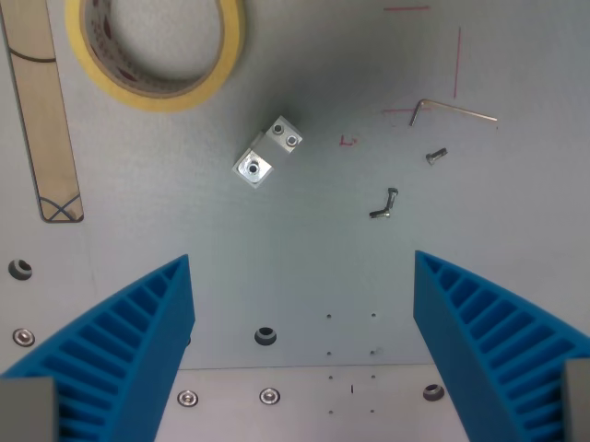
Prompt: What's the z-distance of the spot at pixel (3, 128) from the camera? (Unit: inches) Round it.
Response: 15 inches.

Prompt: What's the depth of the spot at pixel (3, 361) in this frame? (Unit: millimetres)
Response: 470 millimetres.

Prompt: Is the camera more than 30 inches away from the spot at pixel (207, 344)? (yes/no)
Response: No.

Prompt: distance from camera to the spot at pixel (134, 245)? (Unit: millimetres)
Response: 426 millimetres.

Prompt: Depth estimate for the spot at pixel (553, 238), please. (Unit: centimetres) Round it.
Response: 43 centimetres.

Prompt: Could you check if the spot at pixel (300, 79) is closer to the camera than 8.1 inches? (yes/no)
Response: No.

